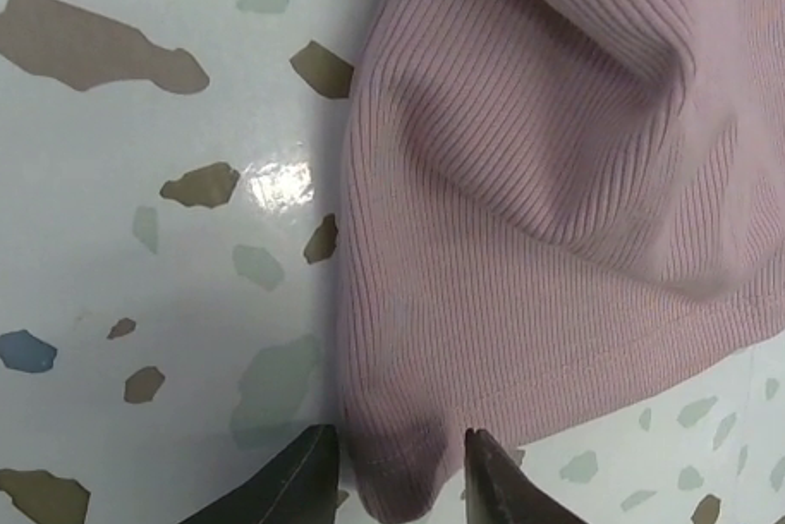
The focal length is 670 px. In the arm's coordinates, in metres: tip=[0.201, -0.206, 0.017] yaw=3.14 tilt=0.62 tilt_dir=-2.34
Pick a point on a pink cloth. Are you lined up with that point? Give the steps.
Pink cloth: at (636, 124)
Spot straight below the gripper: (392, 432)
Error right in the image ≈ 0.028 m
Error up in the image ≈ 0.069 m
Image right, in the arm's axes = (cos(yaw), sin(yaw)) = (cos(3.14), sin(3.14)) = (-1.000, 0.002)
Image up, in the arm's axes = (-sin(yaw), cos(yaw)) = (-0.002, -1.000)
Move = error right · image right + error up · image up = 0.028 · (-1.000, 0.002) + 0.069 · (-0.002, -1.000) = (-0.028, -0.069) m
Target = tip + move = (0.201, -0.206) + (-0.028, -0.069) = (0.173, -0.275) m
Length of the move = √((-0.028)² + (-0.069)²) = 0.074 m
Lined up (within 0.02 m)? 0.074 ≥ 0.02, so no
